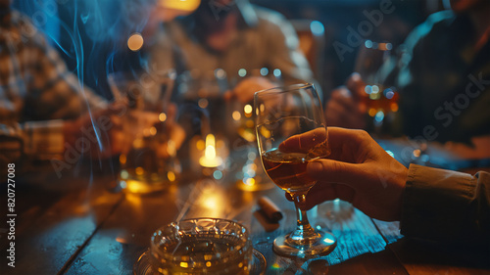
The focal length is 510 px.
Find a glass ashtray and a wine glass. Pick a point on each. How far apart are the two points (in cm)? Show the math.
Glass ashtray: pixel (149, 269), depth: about 45.3 cm
Wine glass: pixel (291, 157), depth: about 49.2 cm
Difference across the image: about 16.2 cm
Depth difference = 49.2 - 45.3 = 3.9 cm
Distance = sqrt(difference across the image^2 + depth difference^2) = sqrt(16.2^2 + 3.9^2) = 16.7 cm
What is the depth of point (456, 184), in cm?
49.7
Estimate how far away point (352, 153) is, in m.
0.568
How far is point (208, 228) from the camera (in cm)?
47.9
